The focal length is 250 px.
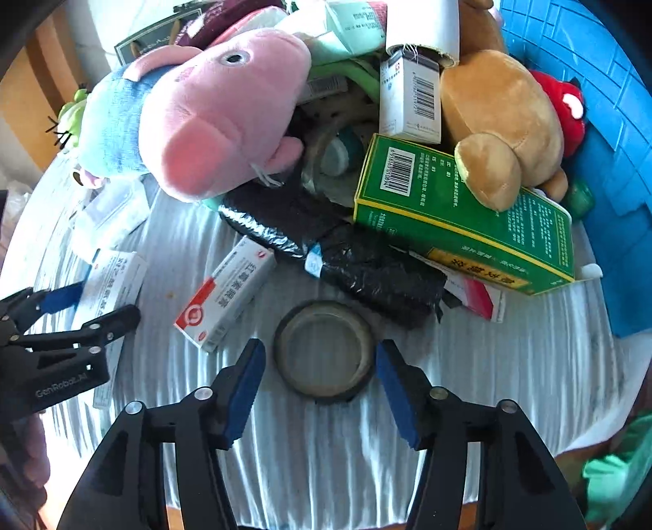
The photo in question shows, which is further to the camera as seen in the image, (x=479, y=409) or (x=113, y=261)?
(x=113, y=261)

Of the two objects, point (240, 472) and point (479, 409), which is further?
point (240, 472)

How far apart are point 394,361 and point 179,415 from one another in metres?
0.077

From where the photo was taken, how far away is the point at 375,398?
0.353ft

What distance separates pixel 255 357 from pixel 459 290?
0.351 ft

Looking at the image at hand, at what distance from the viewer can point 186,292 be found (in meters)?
0.133

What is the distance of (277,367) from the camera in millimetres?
113

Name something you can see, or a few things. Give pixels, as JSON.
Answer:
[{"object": "tan plush bear", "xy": [501, 122]}]

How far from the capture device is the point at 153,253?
0.146 m

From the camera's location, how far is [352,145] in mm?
139

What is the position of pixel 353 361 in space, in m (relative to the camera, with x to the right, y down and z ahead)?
(0.015, 0.040, 0.115)

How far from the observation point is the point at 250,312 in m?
0.126

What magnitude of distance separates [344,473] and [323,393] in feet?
0.144

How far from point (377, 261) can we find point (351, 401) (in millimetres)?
67

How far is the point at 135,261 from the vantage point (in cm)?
13.2

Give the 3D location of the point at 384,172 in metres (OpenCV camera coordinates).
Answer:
(0.029, -0.051, 0.111)

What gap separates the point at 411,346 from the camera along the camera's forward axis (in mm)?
117

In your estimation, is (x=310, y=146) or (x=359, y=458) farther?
(x=310, y=146)
